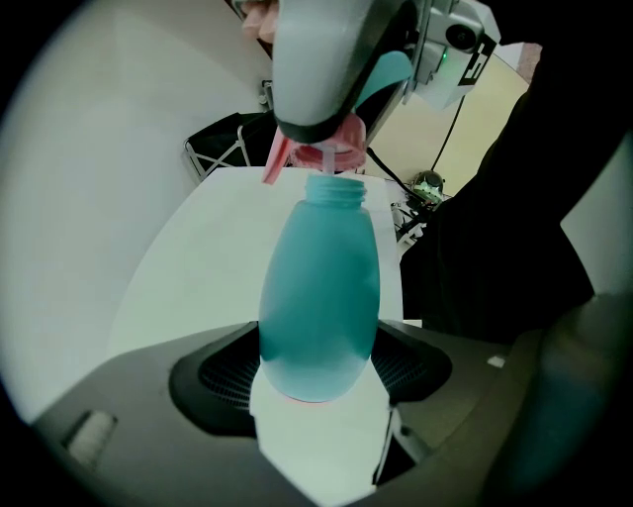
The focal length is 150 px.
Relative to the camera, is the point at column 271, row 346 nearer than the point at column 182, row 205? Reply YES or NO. YES
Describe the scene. A gripper with black ribbed fingers holds a teal bottle upright above a white table. Another device holds a pink piece right above the bottle's open neck. A dark shape fills much of the right side, and there are cables and a black item with a metal frame in the background.
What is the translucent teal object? It is a bottle with a threaded neck.
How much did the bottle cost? I can't tell the bottle's price from this photo.
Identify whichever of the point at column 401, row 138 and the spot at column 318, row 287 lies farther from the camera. point at column 401, row 138
